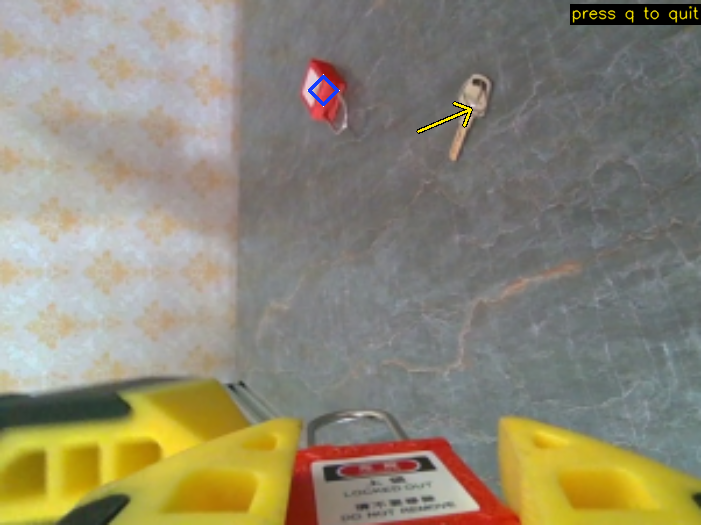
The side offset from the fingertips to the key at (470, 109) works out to 3.8 centimetres right.
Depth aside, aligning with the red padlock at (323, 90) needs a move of 7.2 centimetres left and 1.5 centimetres up.
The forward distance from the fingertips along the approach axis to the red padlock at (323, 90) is 37.6 centimetres.
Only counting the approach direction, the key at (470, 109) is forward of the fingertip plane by 23.3 centimetres.
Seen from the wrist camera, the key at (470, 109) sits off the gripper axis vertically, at 2.3 centimetres up.
